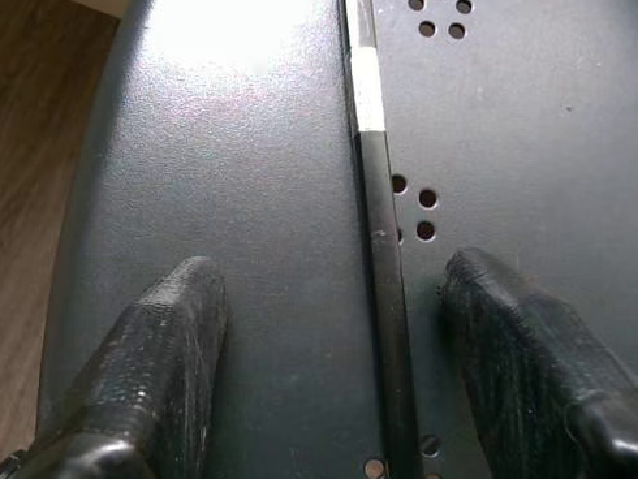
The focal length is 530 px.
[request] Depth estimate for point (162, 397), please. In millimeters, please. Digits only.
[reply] 62
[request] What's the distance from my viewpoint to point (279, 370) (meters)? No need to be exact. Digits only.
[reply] 0.10
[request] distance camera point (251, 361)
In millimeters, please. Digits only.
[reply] 105
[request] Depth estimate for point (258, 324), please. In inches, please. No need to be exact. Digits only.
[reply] 4
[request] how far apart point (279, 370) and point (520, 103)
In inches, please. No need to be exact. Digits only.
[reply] 3
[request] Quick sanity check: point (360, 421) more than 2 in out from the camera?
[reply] yes
